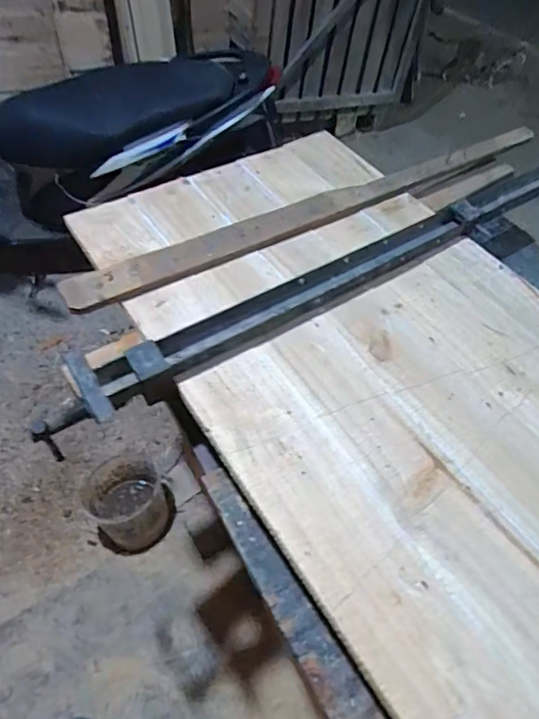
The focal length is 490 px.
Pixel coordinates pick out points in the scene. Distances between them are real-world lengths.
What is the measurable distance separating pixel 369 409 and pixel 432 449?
0.096 metres

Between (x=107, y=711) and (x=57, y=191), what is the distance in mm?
1477

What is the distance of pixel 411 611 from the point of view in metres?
0.551

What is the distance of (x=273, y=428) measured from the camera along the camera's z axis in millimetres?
671

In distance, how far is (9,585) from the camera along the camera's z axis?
4.338 feet

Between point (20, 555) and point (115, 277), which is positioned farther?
point (20, 555)

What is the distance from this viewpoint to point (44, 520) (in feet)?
4.695

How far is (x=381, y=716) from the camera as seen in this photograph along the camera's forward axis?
1.850 feet

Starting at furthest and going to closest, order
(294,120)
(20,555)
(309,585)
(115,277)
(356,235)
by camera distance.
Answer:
(294,120), (20,555), (356,235), (115,277), (309,585)

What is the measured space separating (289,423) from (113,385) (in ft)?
0.809

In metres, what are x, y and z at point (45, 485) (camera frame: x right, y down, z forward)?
(-0.657, 0.368, 1.473)

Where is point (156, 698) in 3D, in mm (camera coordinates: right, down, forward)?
(-263, 784, 1201)

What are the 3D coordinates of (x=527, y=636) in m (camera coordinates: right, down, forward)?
(0.273, 0.292, 0.548)

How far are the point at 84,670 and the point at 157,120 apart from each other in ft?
4.851

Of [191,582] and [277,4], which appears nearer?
[191,582]

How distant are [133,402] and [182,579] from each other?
53.9cm

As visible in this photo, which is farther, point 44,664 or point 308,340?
point 44,664

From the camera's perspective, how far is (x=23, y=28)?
2.112 meters

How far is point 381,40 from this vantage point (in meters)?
2.426

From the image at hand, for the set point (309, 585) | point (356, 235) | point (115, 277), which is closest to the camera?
point (309, 585)

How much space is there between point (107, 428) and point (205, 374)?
0.967 metres

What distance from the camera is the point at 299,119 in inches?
95.67

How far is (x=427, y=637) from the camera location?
538mm
